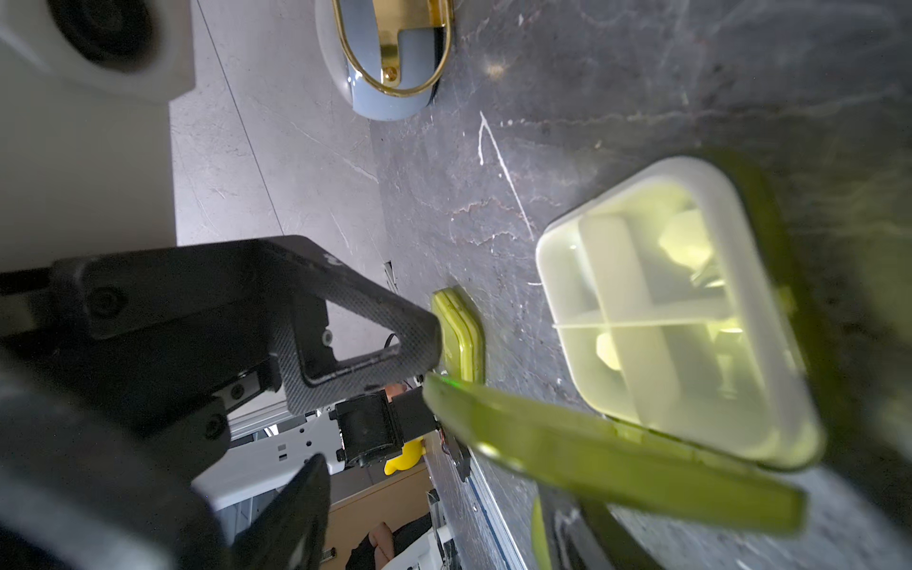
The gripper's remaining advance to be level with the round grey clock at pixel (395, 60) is 14.3 centimetres.
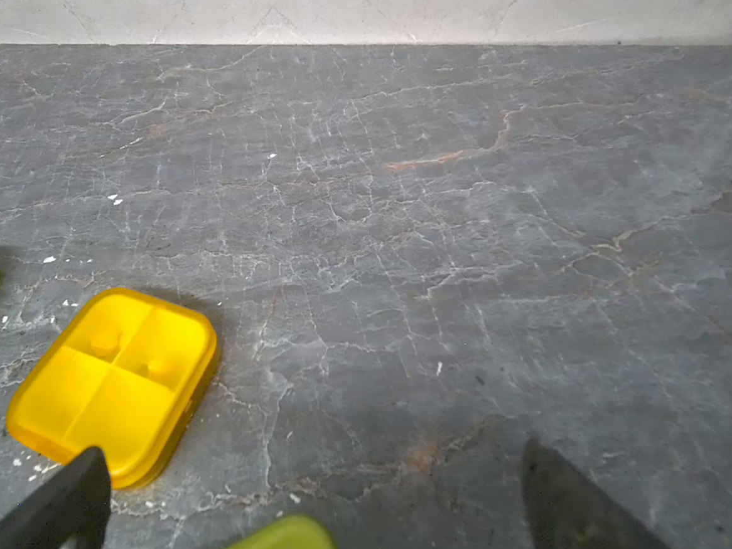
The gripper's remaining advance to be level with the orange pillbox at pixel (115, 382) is 6.9 centimetres.
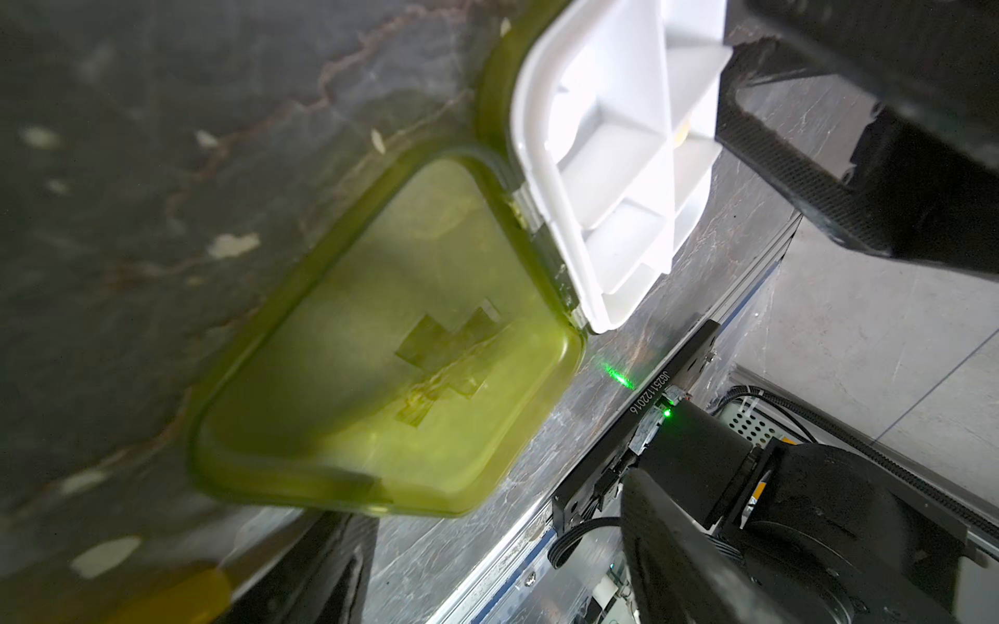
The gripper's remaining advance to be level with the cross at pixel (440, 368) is 1.3 centimetres.
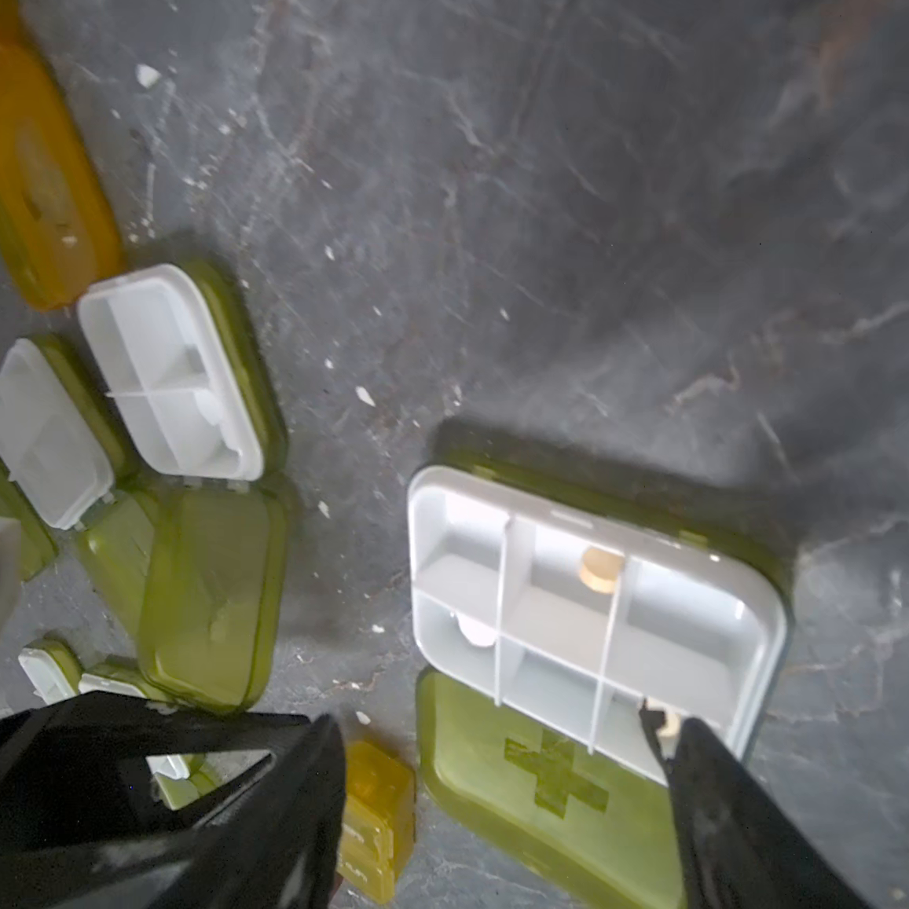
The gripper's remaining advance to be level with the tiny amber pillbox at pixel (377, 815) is 6.5 centimetres.
